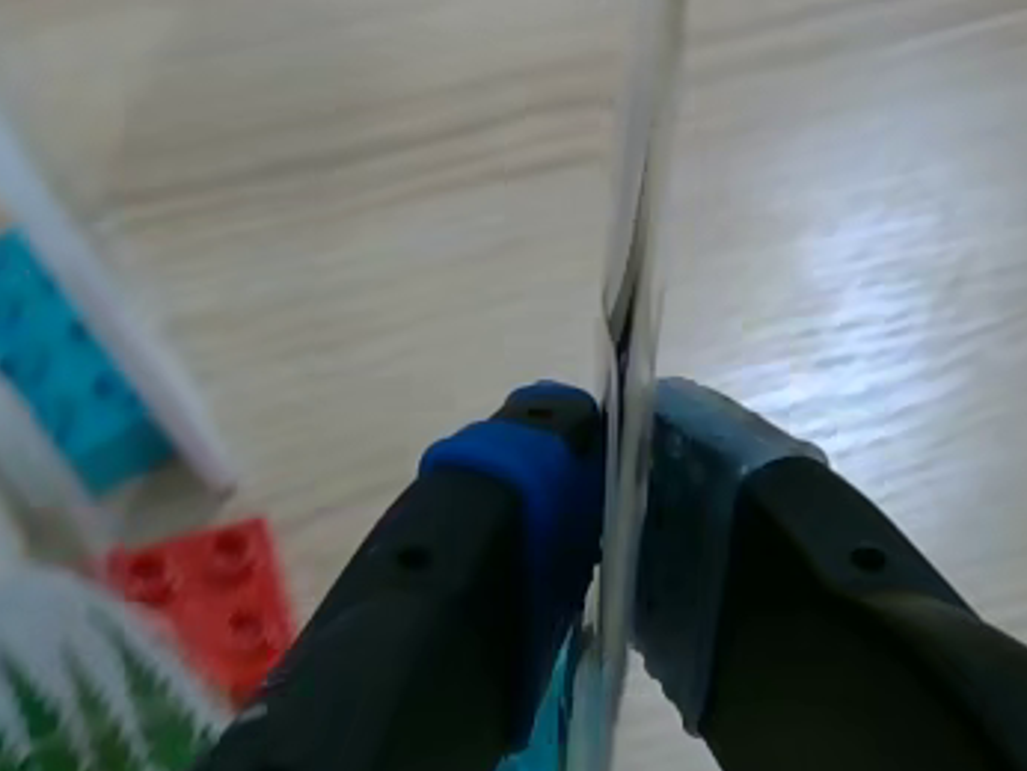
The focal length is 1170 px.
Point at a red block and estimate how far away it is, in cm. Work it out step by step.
Position in the image: (212, 579)
Endpoints: (184, 534), (223, 690)
Apparent size = sqrt((223 - 184)^2 + (690 - 534)^2) = 161 px
Real size ≈ 3.1 cm
Depth = focal length * real size / apparent size = 1170 * 3.1 / 161 = 22.5 cm
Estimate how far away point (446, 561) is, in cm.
9.4
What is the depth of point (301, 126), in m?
0.31
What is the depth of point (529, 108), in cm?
30.6
